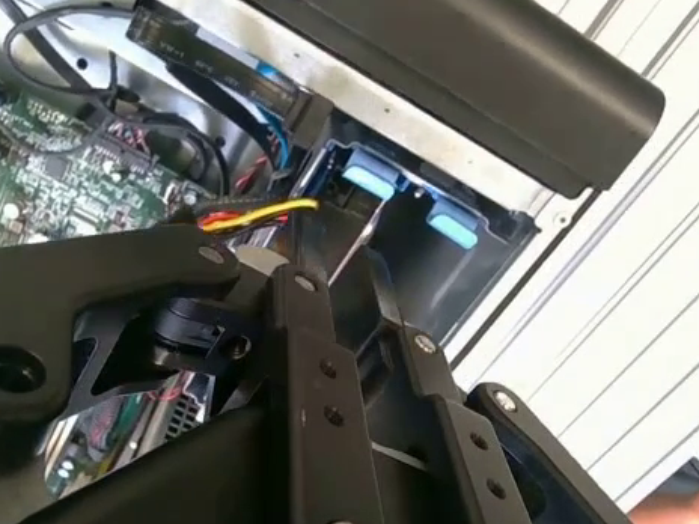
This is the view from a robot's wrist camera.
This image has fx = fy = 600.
What's the distance from my viewpoint to the spot at pixel column 148, row 335 (millimetres)? Return JSON. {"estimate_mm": 101}
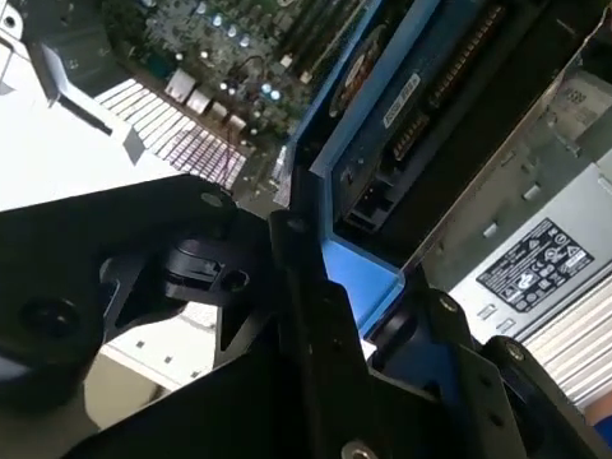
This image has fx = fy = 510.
What's the distance from my viewpoint to the spot at pixel column 73, row 283 (millimetres)? Return JSON. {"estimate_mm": 75}
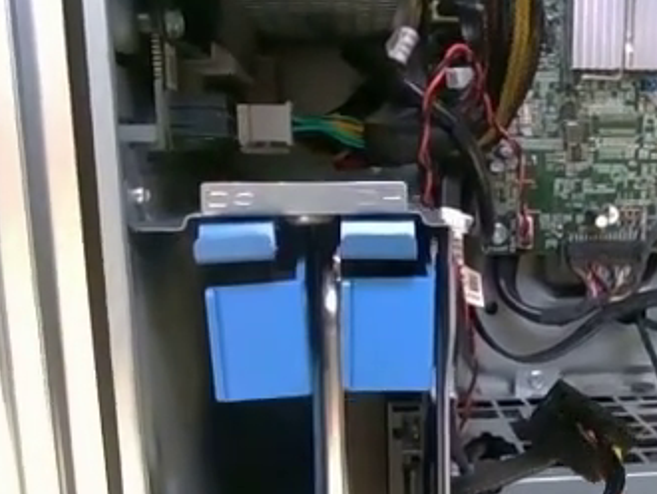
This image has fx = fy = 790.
What's the distance from my viewpoint to the spot at pixel column 120, row 52 (millimetres)? Return JSON. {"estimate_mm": 171}
